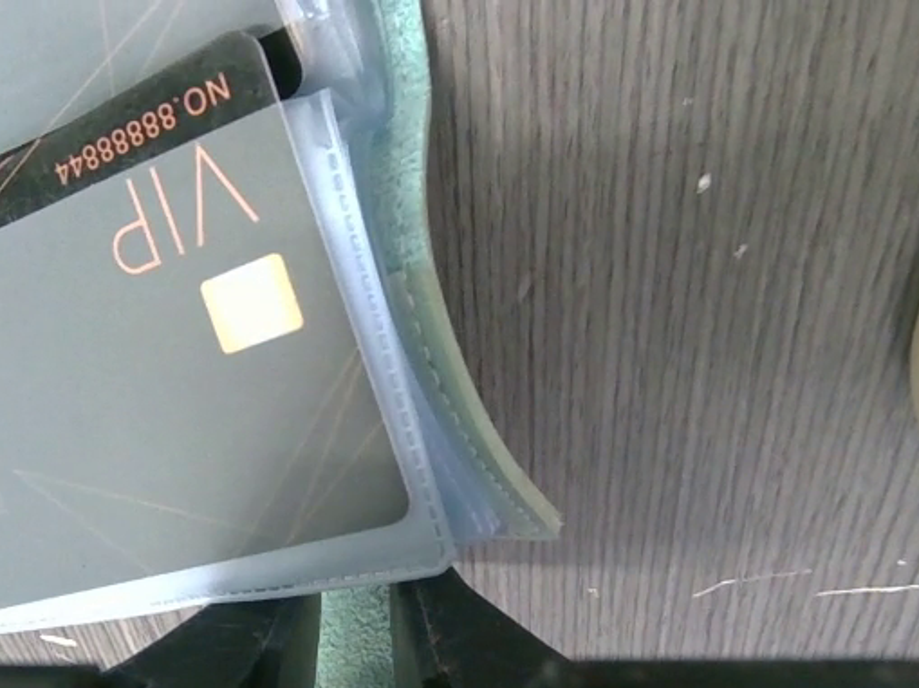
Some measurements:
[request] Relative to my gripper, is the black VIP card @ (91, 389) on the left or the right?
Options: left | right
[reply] left
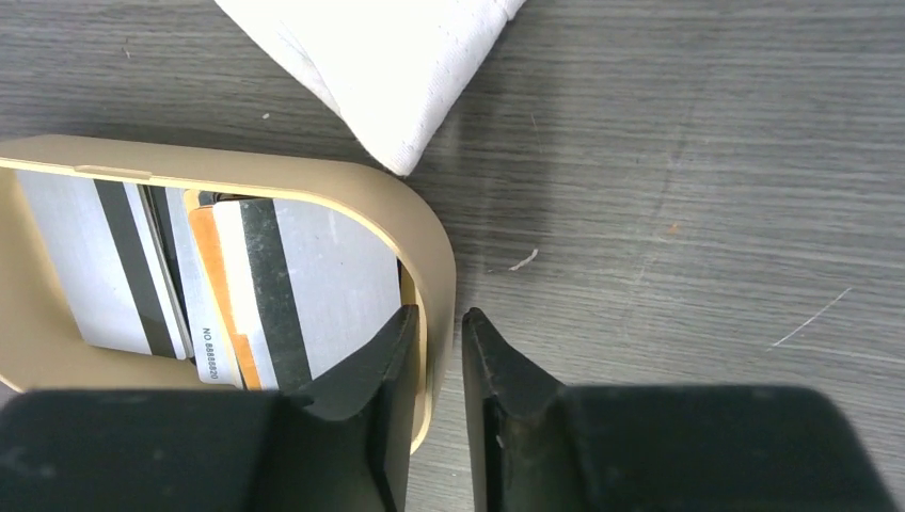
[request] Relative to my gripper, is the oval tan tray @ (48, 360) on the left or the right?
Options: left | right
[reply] left
